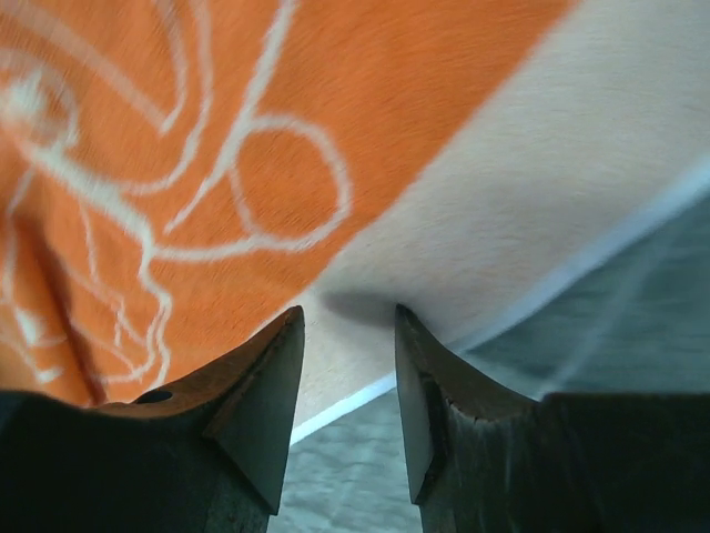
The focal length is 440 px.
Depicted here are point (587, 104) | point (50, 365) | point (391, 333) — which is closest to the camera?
point (587, 104)

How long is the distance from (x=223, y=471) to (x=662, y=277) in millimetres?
114

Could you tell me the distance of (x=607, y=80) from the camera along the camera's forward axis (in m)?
0.101

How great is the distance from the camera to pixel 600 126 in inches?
4.15

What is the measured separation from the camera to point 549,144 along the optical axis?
112mm

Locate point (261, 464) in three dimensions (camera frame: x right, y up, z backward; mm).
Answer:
(-21, -42, -90)

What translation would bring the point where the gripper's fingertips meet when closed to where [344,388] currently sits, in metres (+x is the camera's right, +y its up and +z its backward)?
(-0.002, -0.031, -0.025)

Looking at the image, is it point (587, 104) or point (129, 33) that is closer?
point (587, 104)

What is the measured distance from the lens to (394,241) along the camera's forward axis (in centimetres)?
13.9

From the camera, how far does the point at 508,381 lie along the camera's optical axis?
5.69 inches

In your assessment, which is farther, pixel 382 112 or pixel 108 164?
pixel 108 164

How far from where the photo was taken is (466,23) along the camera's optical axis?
108 mm

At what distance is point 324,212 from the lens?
0.465ft

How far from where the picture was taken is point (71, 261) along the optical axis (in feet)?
0.670

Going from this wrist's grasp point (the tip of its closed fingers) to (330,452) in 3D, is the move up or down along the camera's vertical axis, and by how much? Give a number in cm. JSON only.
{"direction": "down", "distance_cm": 6.6}

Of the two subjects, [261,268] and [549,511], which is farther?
[261,268]

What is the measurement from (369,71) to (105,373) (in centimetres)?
21.1

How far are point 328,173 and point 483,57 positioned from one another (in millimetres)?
54

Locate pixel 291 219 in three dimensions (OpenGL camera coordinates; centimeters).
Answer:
(-2.5, 1.5, -14.7)

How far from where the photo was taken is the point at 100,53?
0.497 feet

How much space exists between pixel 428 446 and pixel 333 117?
0.095m

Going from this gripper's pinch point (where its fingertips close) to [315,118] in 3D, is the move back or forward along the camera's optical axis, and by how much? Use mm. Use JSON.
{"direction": "back", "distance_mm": 19}

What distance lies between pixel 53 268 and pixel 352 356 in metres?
0.159

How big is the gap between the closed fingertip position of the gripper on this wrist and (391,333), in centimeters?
1.7

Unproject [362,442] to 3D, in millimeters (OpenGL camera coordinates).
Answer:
(-1, -76, -185)

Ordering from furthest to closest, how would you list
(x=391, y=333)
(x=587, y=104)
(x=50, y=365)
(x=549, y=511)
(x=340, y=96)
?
(x=50, y=365), (x=391, y=333), (x=340, y=96), (x=587, y=104), (x=549, y=511)

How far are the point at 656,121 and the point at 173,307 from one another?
181 millimetres
